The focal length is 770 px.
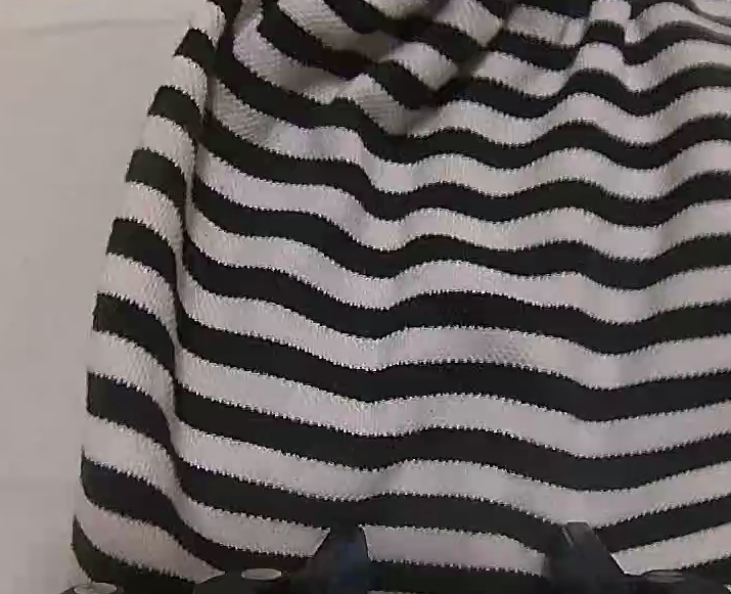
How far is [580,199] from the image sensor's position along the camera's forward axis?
0.572 feet

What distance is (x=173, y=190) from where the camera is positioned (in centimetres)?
16.0

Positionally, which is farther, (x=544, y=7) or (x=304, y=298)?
(x=544, y=7)

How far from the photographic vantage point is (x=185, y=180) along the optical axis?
0.163 metres

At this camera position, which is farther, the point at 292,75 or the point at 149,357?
the point at 292,75

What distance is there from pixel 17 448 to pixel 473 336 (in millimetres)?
120

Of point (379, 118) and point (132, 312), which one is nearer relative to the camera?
point (132, 312)

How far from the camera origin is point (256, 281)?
16.5cm

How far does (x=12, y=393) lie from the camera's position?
18.7cm

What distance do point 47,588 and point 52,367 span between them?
0.187ft

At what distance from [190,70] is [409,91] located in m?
0.053

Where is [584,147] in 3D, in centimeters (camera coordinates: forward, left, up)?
(18.0, -5.3, 3.7)

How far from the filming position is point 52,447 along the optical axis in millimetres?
183

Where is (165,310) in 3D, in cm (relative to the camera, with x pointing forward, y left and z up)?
(15.2, 4.1, -0.2)

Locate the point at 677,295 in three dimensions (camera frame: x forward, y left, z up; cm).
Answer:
(16.7, -7.2, 0.1)

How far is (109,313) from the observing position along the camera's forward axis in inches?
5.82

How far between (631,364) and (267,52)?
11.5 cm

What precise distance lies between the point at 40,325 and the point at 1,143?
62mm

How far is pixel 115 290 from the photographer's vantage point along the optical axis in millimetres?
150

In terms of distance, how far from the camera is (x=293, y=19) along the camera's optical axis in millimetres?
186

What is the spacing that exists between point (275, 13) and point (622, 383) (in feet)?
0.408
